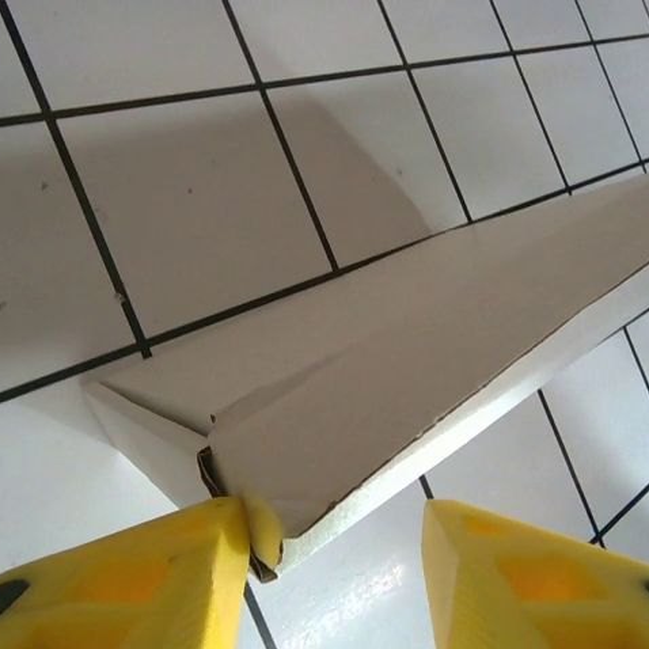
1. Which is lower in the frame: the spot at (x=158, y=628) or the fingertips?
the spot at (x=158, y=628)
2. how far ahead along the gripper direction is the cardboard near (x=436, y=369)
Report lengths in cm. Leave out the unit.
2.4
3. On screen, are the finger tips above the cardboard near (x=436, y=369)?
no
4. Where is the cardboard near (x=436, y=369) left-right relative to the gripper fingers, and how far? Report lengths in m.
right 0.021
